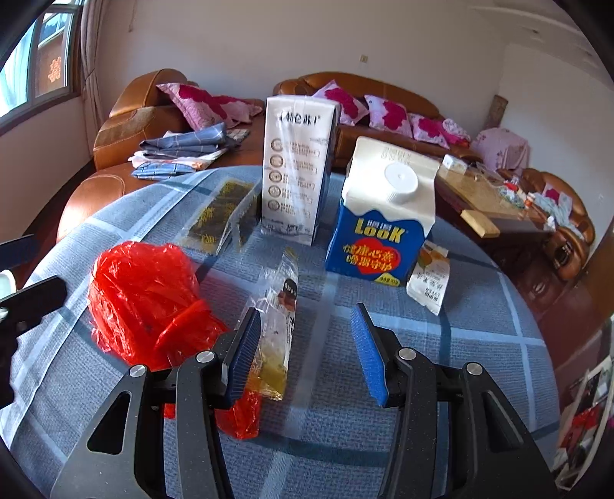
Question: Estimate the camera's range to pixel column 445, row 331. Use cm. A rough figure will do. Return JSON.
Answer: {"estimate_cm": 16}

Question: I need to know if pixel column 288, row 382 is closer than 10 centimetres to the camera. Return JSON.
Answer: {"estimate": false}

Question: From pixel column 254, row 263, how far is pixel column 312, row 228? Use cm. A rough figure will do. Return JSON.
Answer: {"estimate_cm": 6}

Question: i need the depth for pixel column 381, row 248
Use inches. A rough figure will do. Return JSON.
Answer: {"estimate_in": 7}

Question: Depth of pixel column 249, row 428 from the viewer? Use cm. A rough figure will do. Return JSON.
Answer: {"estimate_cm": 10}

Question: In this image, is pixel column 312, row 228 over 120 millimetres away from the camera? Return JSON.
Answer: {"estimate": true}

